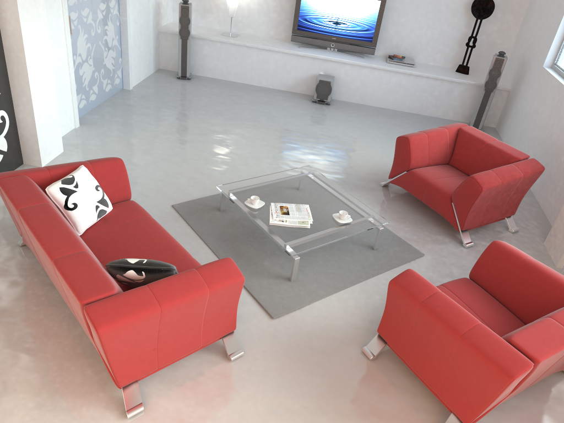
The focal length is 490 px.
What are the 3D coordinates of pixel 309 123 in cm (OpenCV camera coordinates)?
(39, -124, 687)

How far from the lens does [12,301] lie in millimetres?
3374

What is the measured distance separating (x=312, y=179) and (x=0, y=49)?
304 centimetres

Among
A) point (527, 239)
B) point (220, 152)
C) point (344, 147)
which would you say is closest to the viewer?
point (527, 239)

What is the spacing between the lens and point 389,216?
16.4 feet

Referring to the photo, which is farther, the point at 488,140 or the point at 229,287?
the point at 488,140

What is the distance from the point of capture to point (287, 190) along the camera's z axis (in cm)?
458

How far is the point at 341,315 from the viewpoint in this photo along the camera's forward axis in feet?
12.0

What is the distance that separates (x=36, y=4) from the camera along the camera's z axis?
14.3ft

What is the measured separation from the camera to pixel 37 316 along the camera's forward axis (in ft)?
10.8

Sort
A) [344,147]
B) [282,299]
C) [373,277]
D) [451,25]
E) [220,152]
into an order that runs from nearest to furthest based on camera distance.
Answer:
[282,299] < [373,277] < [220,152] < [344,147] < [451,25]

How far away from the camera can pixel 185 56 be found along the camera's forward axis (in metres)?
7.58

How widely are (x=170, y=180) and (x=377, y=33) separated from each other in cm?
442

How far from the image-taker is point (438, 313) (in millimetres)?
2820

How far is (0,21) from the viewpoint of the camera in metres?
4.22

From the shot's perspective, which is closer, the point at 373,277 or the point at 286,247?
the point at 286,247

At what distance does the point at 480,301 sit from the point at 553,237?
1.87 metres

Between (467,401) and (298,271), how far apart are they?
1656 millimetres

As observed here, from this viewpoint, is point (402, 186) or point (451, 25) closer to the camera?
point (402, 186)

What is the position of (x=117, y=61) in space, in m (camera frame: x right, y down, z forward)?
(-2.27, -2.08, 6.75)

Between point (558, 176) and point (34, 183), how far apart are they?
5.10 meters

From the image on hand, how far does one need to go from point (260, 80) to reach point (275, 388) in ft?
19.2

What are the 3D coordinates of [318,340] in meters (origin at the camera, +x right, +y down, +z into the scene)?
(0.25, 0.90, 3.43)
